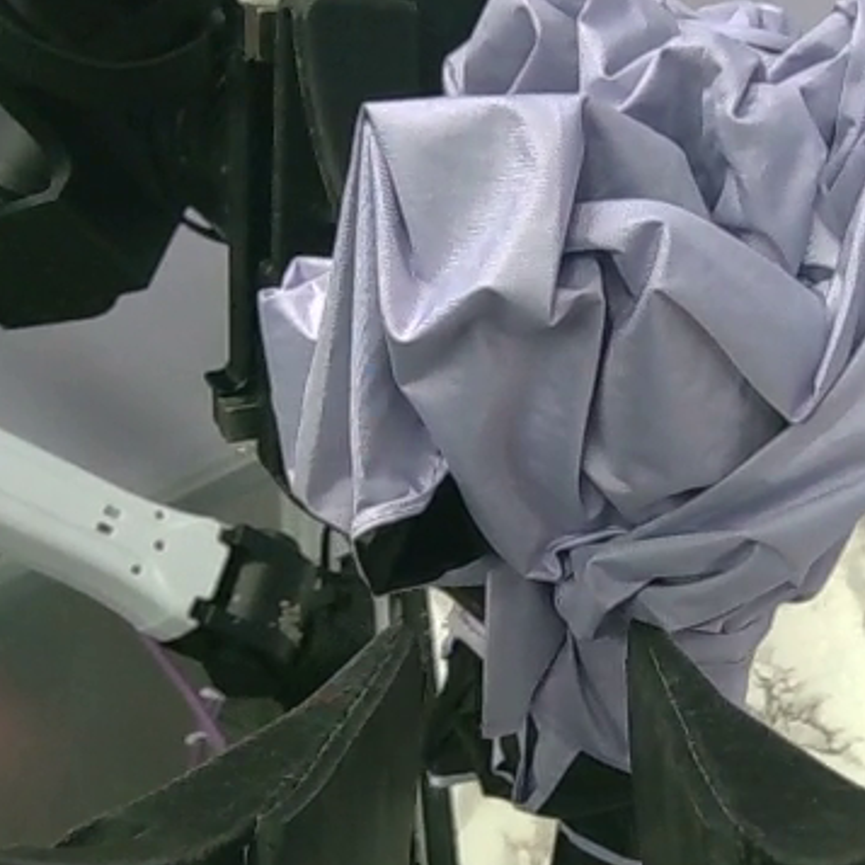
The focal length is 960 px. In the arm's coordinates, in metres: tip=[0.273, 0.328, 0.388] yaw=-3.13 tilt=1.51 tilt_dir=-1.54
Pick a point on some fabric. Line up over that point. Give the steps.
Fabric: at (655, 282)
Where the gripper would land: (522, 644)
Offset right in the picture ≈ 0.039 m
Offset up in the picture ≈ 0.008 m
Picture right, in the arm's axes = (cos(yaw), sin(yaw)) = (cos(-3.13), sin(-3.13)) = (-1.000, -0.012)
Picture up, in the arm's axes = (-sin(yaw), cos(yaw)) = (0.012, -1.000)
Move = offset right * picture right + offset up * picture up = 0.039 * (-1.000, -0.012) + 0.008 * (0.012, -1.000) = (-0.039, -0.008) m
Goal = tip + move = (0.273, 0.328) + (-0.039, -0.008) = (0.234, 0.320) m
Length of the move = sqrt((-0.039)^2 + (-0.008)^2) = 0.040 m
Lined up already (within 0.02 m)? 0.040 >= 0.02, so no
